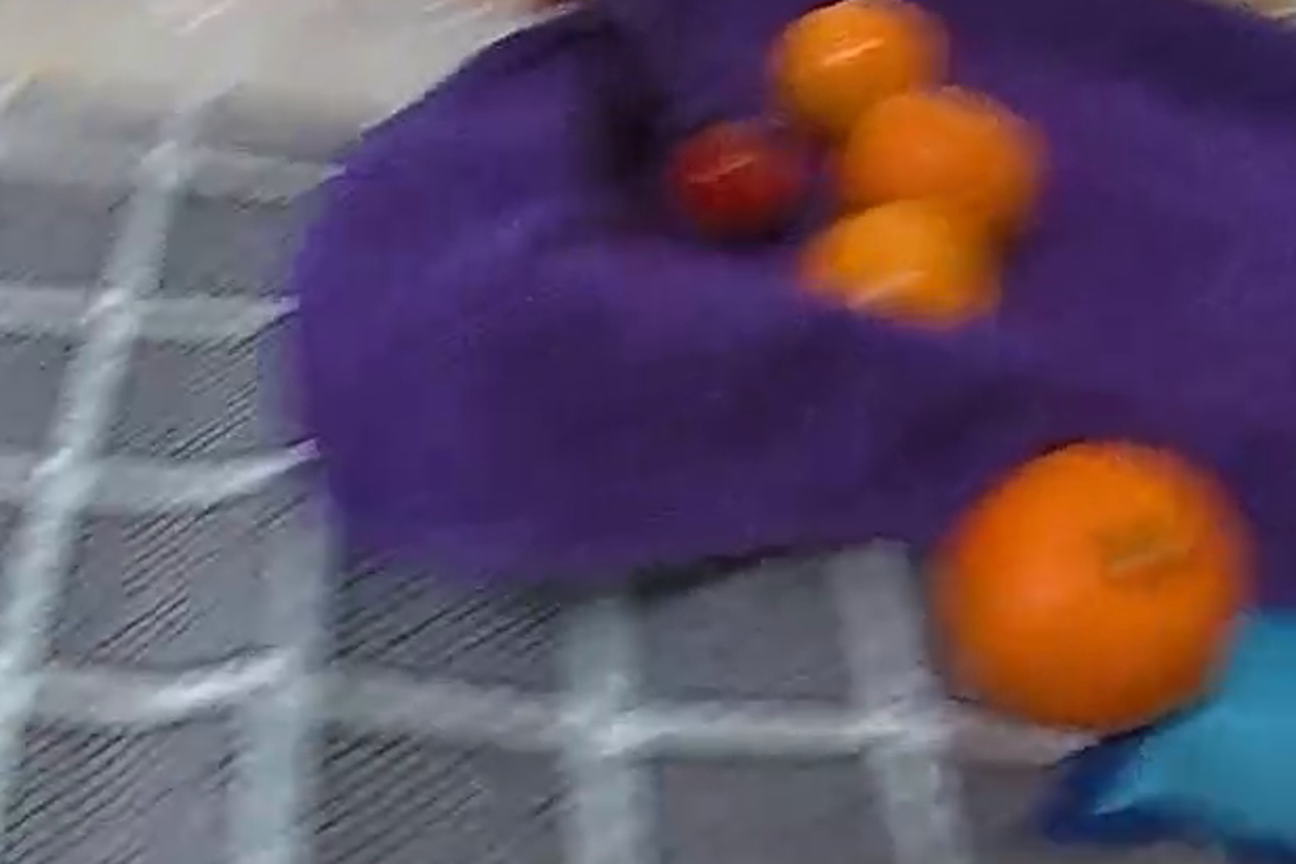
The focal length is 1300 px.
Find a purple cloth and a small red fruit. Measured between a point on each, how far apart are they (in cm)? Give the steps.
Purple cloth: pixel (533, 379), depth: about 16.4 cm
Small red fruit: pixel (733, 179), depth: about 23.2 cm
Gap in the image plane: about 5.5 cm
Depth gap = 23.2 - 16.4 = 6.8 cm
Straight-line distance = sqrt(gap in the image plane^2 + depth gap^2) = sqrt(5.5^2 + 6.8^2) = 8.7 cm
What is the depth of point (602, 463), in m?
0.172
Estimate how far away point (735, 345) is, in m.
0.173
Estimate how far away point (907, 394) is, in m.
0.183
